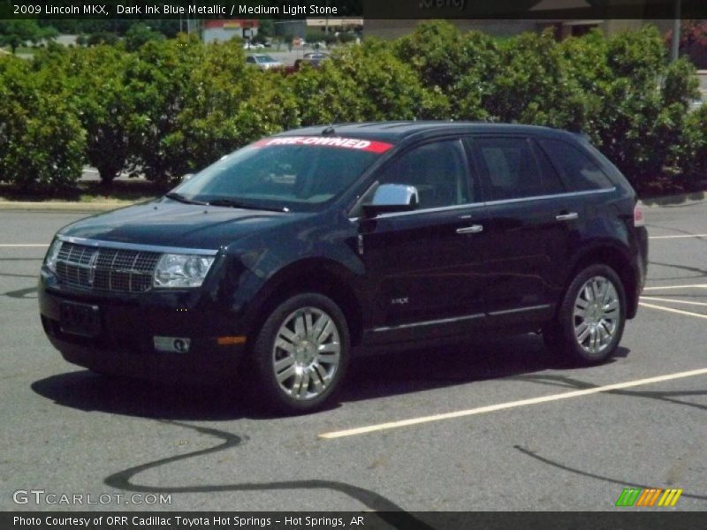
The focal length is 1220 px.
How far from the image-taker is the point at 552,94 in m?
23.0

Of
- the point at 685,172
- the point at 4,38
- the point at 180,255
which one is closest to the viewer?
the point at 180,255

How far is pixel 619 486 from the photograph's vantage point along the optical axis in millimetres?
6391

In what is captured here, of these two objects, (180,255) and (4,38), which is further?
(4,38)

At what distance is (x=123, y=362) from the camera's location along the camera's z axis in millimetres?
7305

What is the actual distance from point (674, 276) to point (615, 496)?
864 cm

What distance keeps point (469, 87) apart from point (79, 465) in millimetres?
17142

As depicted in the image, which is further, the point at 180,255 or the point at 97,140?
the point at 97,140

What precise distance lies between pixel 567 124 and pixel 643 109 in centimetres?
167

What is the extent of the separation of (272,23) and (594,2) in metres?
15.0

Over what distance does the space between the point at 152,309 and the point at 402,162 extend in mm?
2163

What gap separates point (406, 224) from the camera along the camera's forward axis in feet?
26.6

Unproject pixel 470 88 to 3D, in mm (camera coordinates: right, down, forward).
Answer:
(2180, -3283, 22625)

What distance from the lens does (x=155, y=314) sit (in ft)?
23.4

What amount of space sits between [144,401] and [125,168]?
14242mm

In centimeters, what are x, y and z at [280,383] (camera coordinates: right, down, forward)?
(-45, 73, 742)

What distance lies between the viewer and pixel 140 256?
7258 mm

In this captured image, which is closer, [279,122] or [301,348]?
[301,348]

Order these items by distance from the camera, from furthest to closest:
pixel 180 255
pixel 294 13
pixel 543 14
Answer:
pixel 543 14 → pixel 294 13 → pixel 180 255

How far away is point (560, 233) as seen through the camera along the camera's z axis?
9023 millimetres

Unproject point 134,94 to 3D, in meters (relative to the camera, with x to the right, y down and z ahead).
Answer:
(-3.77, -2.93, 20.92)

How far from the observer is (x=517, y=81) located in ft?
74.8

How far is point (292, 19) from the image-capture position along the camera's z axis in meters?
45.7
